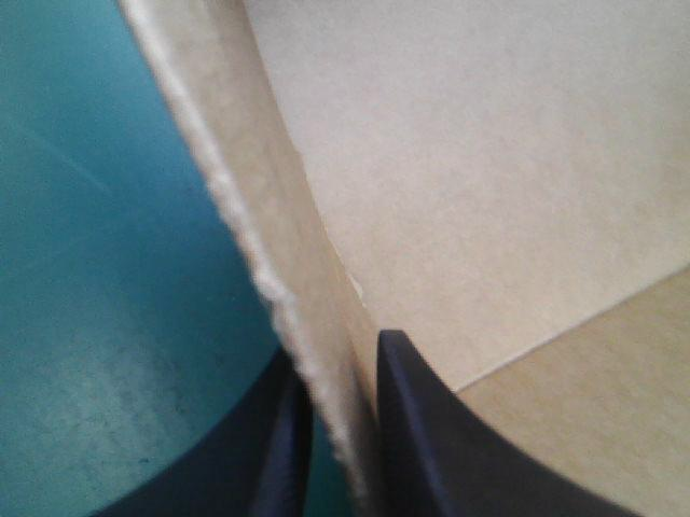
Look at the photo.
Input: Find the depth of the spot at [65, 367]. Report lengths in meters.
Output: 0.221 meters
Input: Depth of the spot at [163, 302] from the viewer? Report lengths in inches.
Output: 8.7 inches
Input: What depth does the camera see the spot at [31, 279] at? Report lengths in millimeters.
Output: 215 millimeters
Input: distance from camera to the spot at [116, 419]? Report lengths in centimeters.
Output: 22.5 centimeters
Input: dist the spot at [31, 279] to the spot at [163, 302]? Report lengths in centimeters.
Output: 5.1 centimeters
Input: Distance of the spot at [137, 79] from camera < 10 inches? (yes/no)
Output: yes
